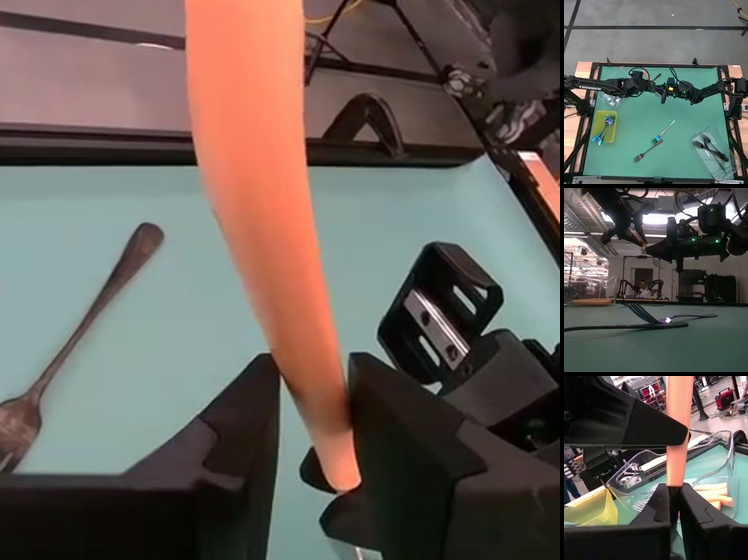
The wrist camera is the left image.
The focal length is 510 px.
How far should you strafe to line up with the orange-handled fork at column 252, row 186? left: 0.012 metres
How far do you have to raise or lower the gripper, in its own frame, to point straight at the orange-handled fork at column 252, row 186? up: 0.044 metres
